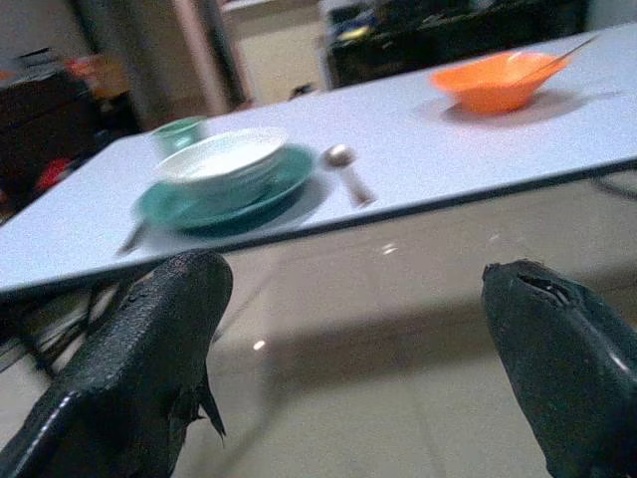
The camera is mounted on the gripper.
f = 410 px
The point at 225,246 appears at a camera distance of 42.2 centimeters.
In this photo, of the point at 560,289 and the point at 450,117, the one closer to the camera is the point at 560,289.
The distance separating the point at 522,378 and the point at 450,117 is roughly 59.3 centimeters.
As for the point at 389,191 and the point at 135,212, the farther away is the point at 135,212.
From the lens, the point at 522,378 is about 8.5 centimeters away.
The straight-line distance between the point at 560,289 and the point at 568,420 is 2.2 centimeters.
From where the picture was taken, the point at 568,420 is about 6.9 centimeters away.
